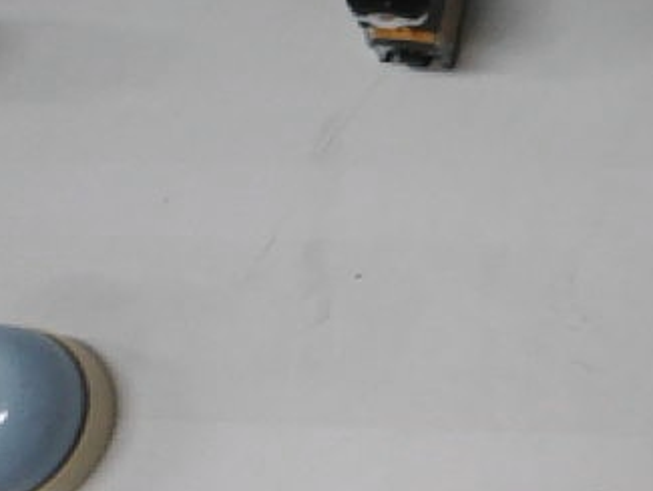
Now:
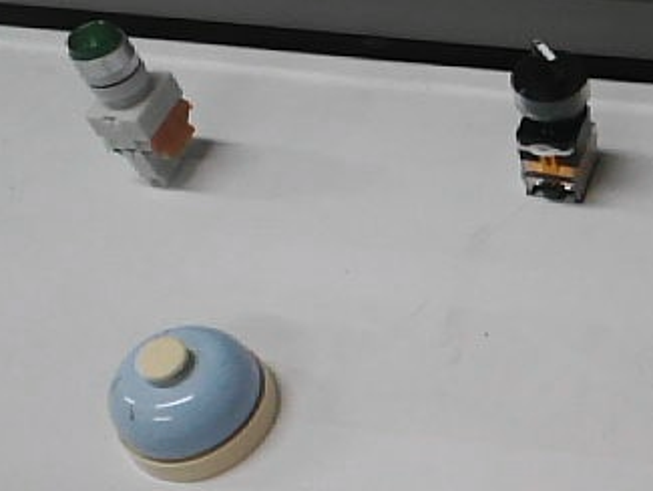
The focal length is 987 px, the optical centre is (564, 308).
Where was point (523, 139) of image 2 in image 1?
[358, 8]
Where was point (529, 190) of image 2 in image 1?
[382, 57]
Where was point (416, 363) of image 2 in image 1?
[276, 325]
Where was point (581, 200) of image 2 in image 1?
[452, 63]
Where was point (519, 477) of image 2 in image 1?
[427, 470]
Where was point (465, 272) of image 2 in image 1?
[319, 188]
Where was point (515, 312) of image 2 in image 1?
[389, 240]
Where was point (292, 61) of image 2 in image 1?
out of view
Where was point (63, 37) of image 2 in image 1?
out of view
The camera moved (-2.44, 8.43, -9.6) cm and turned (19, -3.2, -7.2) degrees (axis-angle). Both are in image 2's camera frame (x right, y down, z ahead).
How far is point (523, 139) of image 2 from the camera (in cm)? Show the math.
In image 1: (358, 8)
Lens distortion: small
With the camera's turn undone = (358, 8) rotated by (-19, 3.2, 7.2) degrees = (440, 326)
Parallax in y = 326 - 139 = 187 px
Pixels from centre = 326 - 308 = 18 px
Depth = (focal length * move down - pixels from centre * move ahead) / parallax = (987 * 8.43 - 18 * (-9.6)) / 187 = (8320.41 - (-172.8)) / 187 = 8493.21 / 187 = 45.4 cm
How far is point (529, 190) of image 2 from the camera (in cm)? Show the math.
In image 1: (382, 57)
Lens distortion: small
With the camera's turn undone = (382, 57) rotated by (-19, 3.2, 7.2) degrees = (455, 373)
Parallax in y = 373 - 190 = 183 px
Pixels from centre = 373 - 308 = 65 px
Depth = (focal length * move down - pixels from centre * move ahead) / parallax = (987 * 8.43 - 65 * (-9.6)) / 183 = (8320.41 - (-624)) / 183 = 8944.41 / 183 = 48.9 cm
